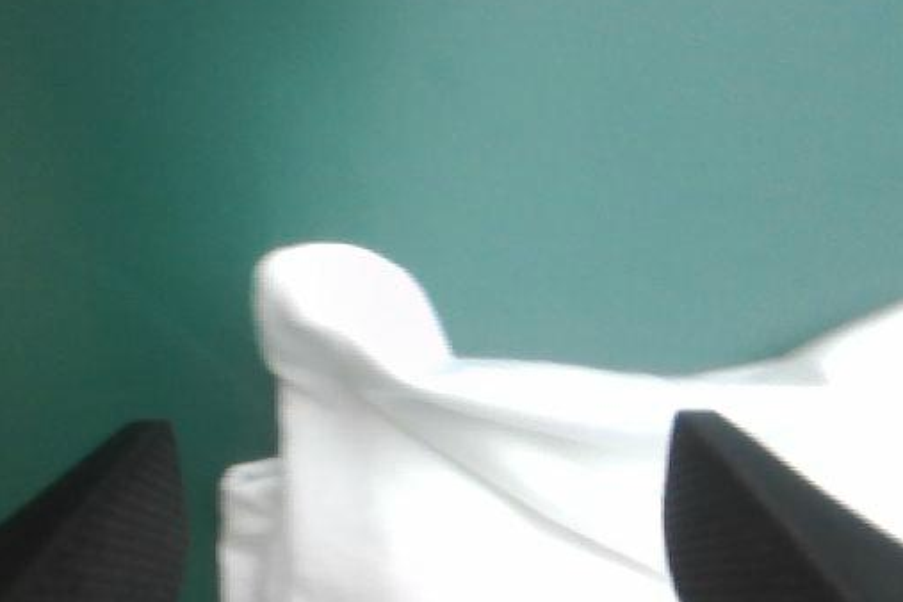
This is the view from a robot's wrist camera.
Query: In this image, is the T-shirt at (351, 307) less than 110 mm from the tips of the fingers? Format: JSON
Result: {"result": false}
